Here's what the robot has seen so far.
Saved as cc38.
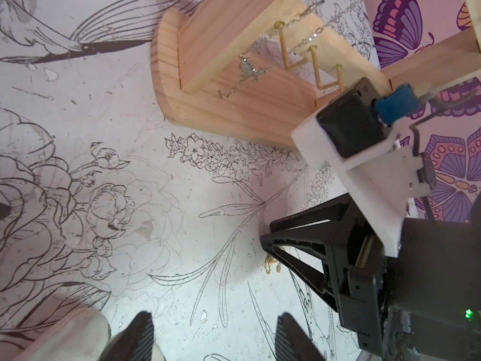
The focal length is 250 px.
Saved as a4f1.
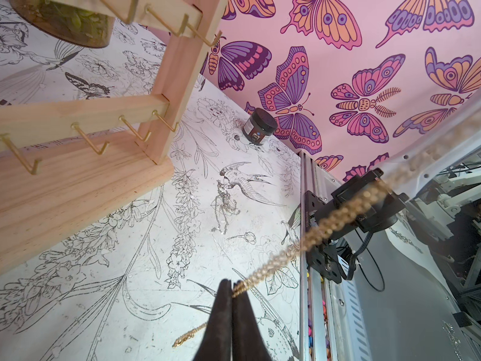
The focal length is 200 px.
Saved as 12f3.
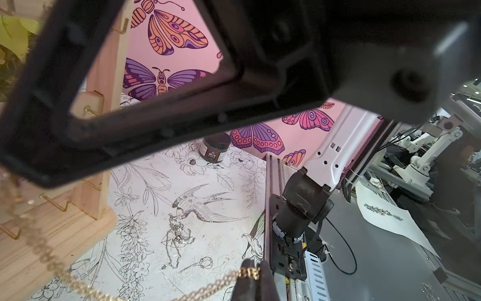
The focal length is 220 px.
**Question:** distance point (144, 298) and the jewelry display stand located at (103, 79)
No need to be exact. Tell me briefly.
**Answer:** ~25 centimetres

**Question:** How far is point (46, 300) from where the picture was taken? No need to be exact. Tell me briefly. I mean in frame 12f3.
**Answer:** The camera is 25 centimetres from point (46, 300).

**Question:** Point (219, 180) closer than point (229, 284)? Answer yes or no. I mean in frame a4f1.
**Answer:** no

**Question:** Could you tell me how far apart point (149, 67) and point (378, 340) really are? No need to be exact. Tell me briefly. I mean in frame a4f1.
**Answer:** Best guess: 64 centimetres.

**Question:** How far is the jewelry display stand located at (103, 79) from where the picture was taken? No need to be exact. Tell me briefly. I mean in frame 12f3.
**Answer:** The jewelry display stand located at (103, 79) sits about 25 centimetres away.

